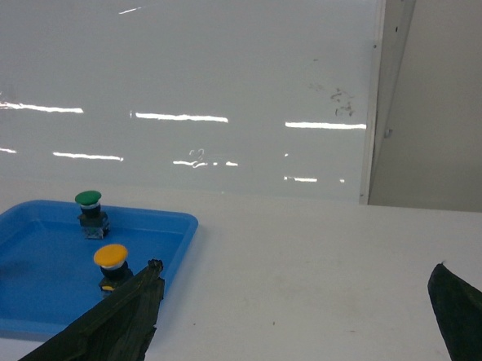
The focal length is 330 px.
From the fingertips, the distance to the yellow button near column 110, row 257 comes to 14 inches.
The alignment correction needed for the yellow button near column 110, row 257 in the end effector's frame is 8 inches left and 7 inches down.
